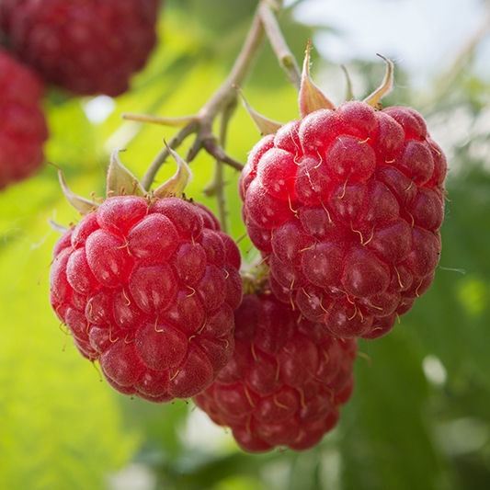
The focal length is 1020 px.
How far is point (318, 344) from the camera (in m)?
0.111
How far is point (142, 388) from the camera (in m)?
0.098
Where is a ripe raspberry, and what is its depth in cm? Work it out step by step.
Location: (348, 213)
Endpoints: (343, 105), (354, 335)
Apparent size = sqrt((354 - 343)**2 + (335 - 105)**2) = 230 px
Real size ~ 2.2 cm
Distance from the camera = focal length * real size / apparent size = 1020 * 2.2 / 230 = 9.8 cm
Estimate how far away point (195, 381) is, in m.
0.097
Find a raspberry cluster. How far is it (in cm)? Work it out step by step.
Location: (301, 287)
Endpoints: (85, 357), (445, 173)
Apparent size = sqrt((445 - 85)**2 + (357 - 173)**2) = 404 px
Real size ~ 3.9 cm
Distance from the camera = focal length * real size / apparent size = 1020 * 3.9 / 404 = 9.8 cm
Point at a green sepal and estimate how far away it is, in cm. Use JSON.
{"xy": [311, 90], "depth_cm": 10.2}
